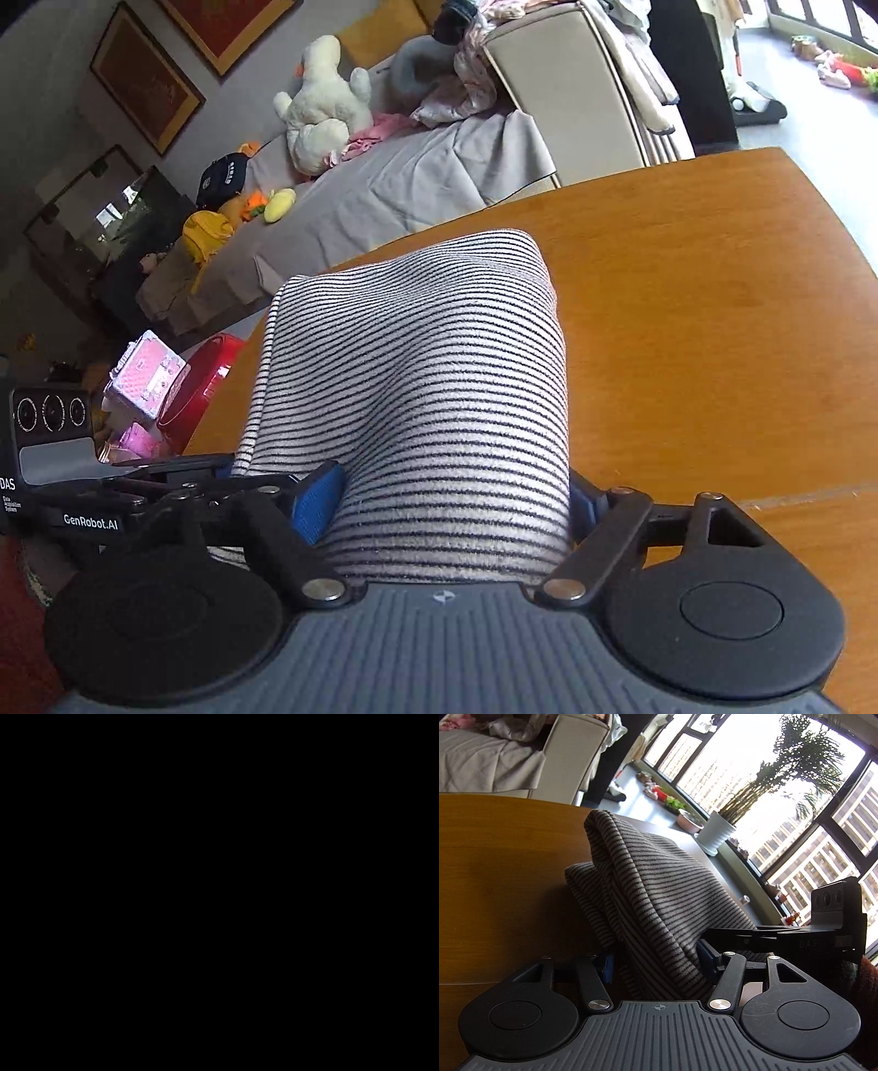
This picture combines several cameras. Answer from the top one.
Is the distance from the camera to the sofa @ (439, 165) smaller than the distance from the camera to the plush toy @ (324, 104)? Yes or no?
Yes.
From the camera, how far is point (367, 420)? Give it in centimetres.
Roughly 13.6 centimetres.
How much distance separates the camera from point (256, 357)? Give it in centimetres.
Roughly 41.9 centimetres.
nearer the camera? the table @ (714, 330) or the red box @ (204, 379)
The table.
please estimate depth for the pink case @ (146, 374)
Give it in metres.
Roughly 0.873 metres.
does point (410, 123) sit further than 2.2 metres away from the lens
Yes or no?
No.
